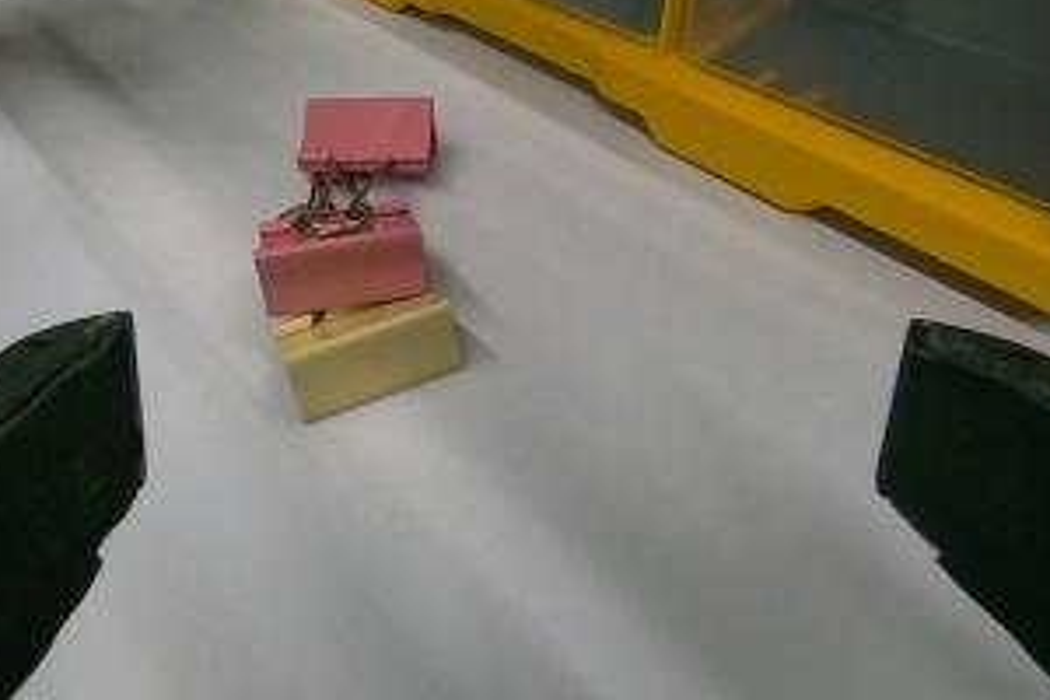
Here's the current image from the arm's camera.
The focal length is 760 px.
Tapping the organiser at pixel [873, 29] on its left edge sends it which way, toward the centre or away from the centre of the image? Format: JSON

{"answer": "away from the centre"}

Which side edge of the image is the organiser at pixel [873, 29] close to, left or right? Format: JSON

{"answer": "right"}

To lose sight of the yellow clip at pixel [358, 355] as quickly as possible by panning, which way should the camera go, right or left? Format: JSON

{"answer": "right"}

To retreat from the yellow clip at pixel [358, 355], should a gripper at the image's centre head right or left in the picture? Format: JSON

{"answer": "right"}

